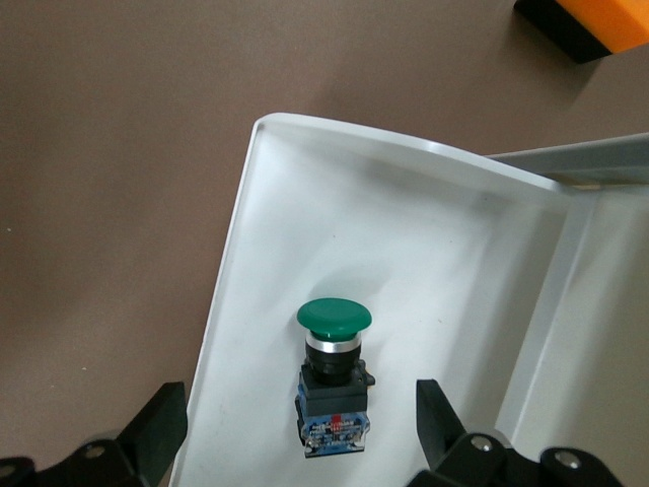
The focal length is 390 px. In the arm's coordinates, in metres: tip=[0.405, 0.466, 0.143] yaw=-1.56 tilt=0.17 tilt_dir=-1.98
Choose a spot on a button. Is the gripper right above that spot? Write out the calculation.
Button: pixel (334, 375)
Where the gripper would land: (291, 335)
Gap right in the picture ≈ 0.019 m
Gap up in the picture ≈ -0.012 m
Picture right, in the arm's axes = (cos(yaw), sin(yaw)) = (cos(-1.56), sin(-1.56)) = (0.011, -1.000)
Picture up, in the arm's axes = (-sin(yaw), cos(yaw)) = (1.000, 0.011)
Move = gap right × picture right + gap up × picture up = 0.019 × (0.011, -1.000) + (-0.012) × (1.000, 0.011) = (-0.012, -0.019) m
New position = tip + move = (0.405, 0.466) + (-0.012, -0.019) = (0.393, 0.447) m
Length of the move = √((-0.012)² + (-0.019)²) = 0.022 m
Lined up (within 0.02 m)? 0.022 ≥ 0.02, so no
